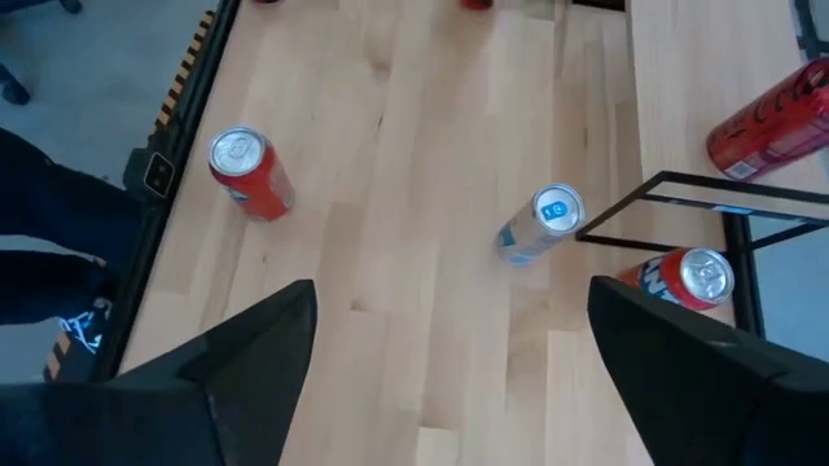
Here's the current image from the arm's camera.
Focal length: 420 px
[request] Estimate depth: the red canned beverage near (246, 167). Say it as you would aloud.
[reply] Forty centimetres.
[request] How far do I need to slide sideways to line up with the can near (687, 277)? Say it as you would aloud.
[reply] Right: twenty-six centimetres.
[request] How much lateral travel brings the tool tip in line with the red canned beverage near (246, 167)? Say it as you would aloud.
[reply] Left: seventeen centimetres.
